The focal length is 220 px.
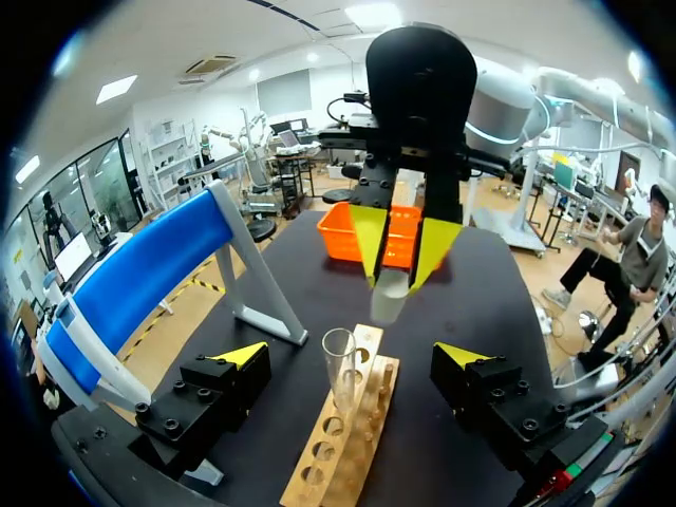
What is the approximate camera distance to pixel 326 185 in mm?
3335

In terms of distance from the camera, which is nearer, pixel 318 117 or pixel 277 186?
pixel 277 186

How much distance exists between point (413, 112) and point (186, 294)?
6.904 ft

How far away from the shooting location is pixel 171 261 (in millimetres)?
175

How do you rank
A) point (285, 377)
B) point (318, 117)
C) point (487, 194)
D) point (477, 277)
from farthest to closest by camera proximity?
point (318, 117)
point (487, 194)
point (477, 277)
point (285, 377)

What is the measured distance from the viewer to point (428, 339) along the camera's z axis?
13.72 inches

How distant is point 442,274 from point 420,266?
41.0 centimetres

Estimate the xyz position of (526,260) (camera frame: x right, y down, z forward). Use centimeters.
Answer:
(170.4, -4.1, 166.0)

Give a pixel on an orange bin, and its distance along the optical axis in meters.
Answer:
(341, 242), 0.497 meters

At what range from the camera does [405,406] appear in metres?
0.262

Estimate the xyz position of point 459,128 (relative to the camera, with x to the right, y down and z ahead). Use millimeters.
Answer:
(76, -93, 119)

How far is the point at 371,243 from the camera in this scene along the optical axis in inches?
4.32

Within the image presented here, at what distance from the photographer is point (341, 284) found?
46.8 centimetres

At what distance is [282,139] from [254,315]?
2311mm

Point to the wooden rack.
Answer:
[343, 459]

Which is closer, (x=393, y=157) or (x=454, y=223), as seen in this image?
(x=454, y=223)

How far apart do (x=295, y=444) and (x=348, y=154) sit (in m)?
4.117

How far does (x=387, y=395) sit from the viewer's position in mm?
266

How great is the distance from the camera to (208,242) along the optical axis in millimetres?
216

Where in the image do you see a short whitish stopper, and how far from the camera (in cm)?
(388,297), 10.6 cm

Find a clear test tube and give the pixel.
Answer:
(340, 374)
